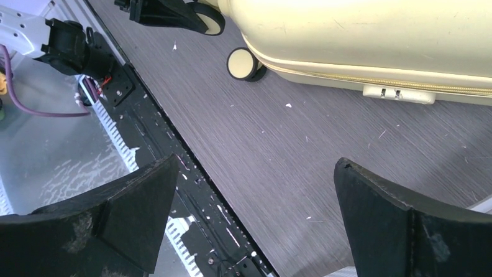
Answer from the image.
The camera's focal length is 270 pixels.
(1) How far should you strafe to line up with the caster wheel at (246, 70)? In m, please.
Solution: 0.019 m to the left
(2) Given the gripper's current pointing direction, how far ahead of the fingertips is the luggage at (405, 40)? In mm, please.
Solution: 125 mm
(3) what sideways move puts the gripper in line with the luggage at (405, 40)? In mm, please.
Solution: 129 mm to the right
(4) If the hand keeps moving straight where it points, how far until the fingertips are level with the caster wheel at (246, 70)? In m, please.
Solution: 0.276 m
